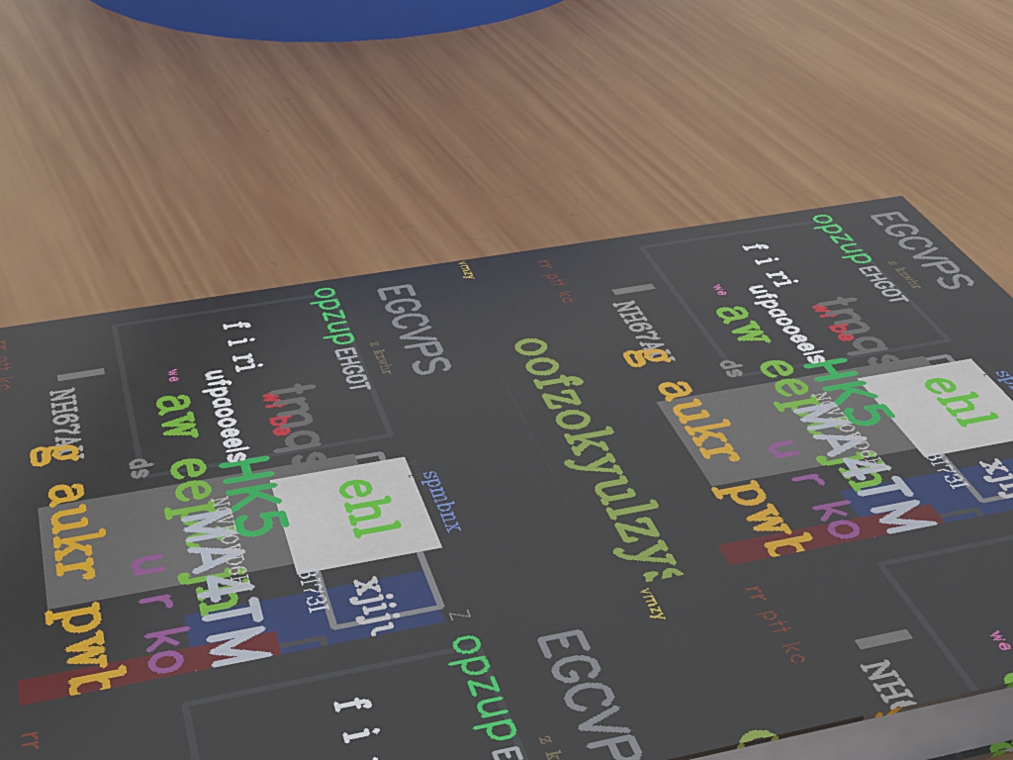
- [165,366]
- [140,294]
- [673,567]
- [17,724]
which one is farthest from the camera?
[140,294]

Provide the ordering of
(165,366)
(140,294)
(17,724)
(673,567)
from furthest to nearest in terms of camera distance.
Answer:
(140,294)
(165,366)
(673,567)
(17,724)

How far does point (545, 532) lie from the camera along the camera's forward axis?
27.6 cm

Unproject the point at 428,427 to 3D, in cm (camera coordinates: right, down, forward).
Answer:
(-1.4, 0.9, 30.1)

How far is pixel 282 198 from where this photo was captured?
41.1 centimetres

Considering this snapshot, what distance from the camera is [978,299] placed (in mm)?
338

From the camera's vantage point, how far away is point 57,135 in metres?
0.442

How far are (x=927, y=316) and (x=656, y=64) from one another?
0.171 metres

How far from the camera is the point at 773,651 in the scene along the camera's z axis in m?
0.251

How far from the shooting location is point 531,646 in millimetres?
253

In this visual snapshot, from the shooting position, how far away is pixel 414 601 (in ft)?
0.858

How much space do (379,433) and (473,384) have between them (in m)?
0.023

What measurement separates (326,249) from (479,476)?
0.116m

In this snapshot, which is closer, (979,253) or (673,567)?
(673,567)

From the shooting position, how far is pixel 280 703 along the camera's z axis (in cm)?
24.3

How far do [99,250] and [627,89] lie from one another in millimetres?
157

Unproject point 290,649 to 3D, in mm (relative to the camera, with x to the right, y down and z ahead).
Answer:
(-32, 40, 252)

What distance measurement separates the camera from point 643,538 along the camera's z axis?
0.274 meters

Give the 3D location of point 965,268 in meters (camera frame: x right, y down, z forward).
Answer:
(0.095, -0.023, 0.348)

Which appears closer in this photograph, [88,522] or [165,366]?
[88,522]

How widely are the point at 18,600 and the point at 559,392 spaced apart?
0.103 m

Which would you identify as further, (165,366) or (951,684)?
(165,366)

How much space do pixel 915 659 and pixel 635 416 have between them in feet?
0.244
